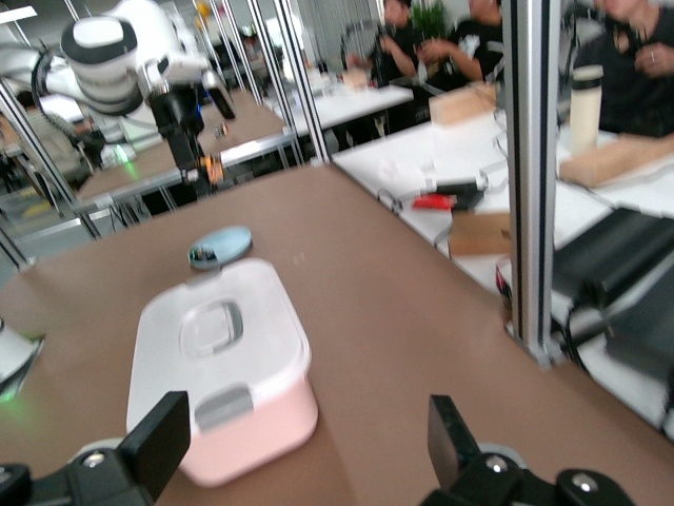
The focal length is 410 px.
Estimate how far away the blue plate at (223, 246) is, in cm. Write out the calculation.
True span ≈ 18.9 cm
Opposite edges: (189, 263), (251, 233)
Span in pixels = √((251 - 189)² + (263 - 233)²) = 69 px
Distance from the camera = focal length × true span / span in pixels = 410 × 18.9 / 69 = 112.3 cm
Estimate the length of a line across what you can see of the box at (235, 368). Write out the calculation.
True span ≈ 23.3 cm
Opposite edges: (126, 416), (307, 338)
Span in pixels = √((307 - 126)² + (416 - 338)²) = 197 px
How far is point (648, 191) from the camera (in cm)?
90.1
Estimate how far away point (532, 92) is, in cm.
41.9
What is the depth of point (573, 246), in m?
0.70
